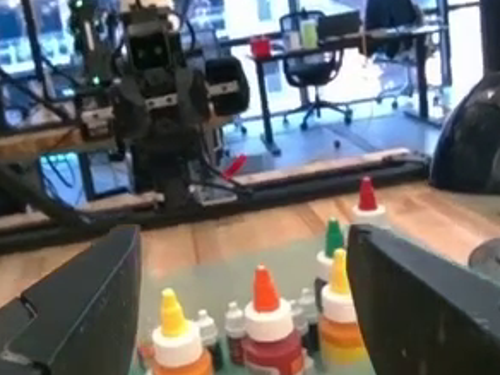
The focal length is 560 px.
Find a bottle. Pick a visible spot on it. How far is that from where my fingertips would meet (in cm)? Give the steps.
Where the fingertips would meet: pixel (257, 256), depth ≈ 10.9 cm
Bottle: pixel (271, 348), depth ≈ 31.6 cm
Ahead = object depth - fingertip depth = 31.6 - 10.9 = 20.7 cm
Right of the fingertips ≈ 2.8 cm
Down from the fingertips ≈ 8.8 cm
Total distance = sqrt(ahead^2 + right^2 + down^2) = sqrt(20.7^2 + 2.8^2 + 8.8^2) = 22.7 cm
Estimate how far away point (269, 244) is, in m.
0.659
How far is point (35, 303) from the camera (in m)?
0.073
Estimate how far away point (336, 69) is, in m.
4.183
